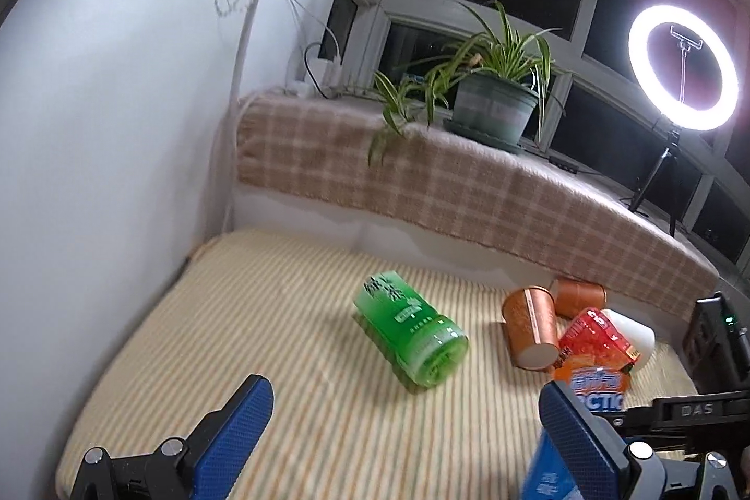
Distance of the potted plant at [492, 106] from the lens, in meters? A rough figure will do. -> 0.43 meters
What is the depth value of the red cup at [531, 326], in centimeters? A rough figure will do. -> 34 centimeters
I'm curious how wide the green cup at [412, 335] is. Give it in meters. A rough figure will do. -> 0.06 meters
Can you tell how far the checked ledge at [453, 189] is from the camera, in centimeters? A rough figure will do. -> 42 centimeters
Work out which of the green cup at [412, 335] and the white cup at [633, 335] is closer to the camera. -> The green cup
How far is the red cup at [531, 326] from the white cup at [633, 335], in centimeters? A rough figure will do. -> 18 centimeters
